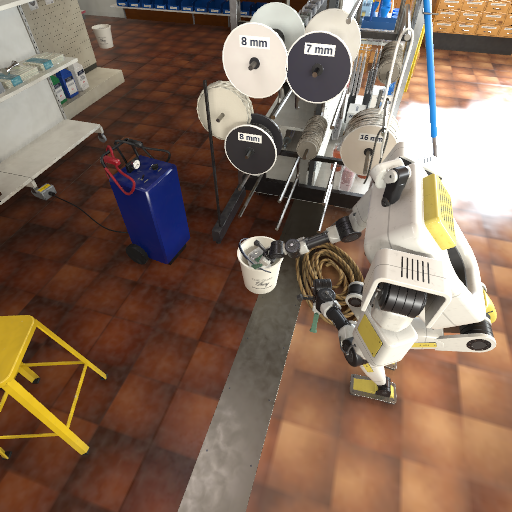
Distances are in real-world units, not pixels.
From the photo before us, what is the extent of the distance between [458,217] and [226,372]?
6.932ft

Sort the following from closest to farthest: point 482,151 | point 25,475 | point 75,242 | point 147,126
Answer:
point 25,475 < point 75,242 < point 482,151 < point 147,126

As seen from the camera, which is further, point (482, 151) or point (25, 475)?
point (482, 151)

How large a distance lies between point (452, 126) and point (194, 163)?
8.938 ft

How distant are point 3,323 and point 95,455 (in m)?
0.740

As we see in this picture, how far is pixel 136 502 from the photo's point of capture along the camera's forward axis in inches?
57.52

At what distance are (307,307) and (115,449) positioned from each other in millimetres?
1231

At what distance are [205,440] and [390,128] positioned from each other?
1804mm

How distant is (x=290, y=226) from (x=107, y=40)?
4902 millimetres

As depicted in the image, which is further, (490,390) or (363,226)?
(490,390)

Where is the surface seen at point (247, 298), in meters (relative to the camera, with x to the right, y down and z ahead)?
(-0.053, 0.264, 2.175)

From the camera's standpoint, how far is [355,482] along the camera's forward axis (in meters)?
1.506

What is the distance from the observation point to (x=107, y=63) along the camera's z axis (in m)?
5.030

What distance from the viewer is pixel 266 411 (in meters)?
1.709

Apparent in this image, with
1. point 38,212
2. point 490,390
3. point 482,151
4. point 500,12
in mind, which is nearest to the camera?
point 490,390

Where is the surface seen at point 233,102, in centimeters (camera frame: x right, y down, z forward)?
(-11.5, -78.2, 178.2)

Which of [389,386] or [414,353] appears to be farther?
[414,353]

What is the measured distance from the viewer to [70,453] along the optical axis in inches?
62.52

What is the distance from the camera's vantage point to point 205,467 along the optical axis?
60.88 inches

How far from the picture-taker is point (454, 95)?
13.841 feet

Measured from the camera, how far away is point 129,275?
2307 mm

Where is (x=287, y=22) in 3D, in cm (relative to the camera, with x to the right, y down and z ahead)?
(15.5, -115.1, 172.5)

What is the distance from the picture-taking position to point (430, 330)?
1291mm
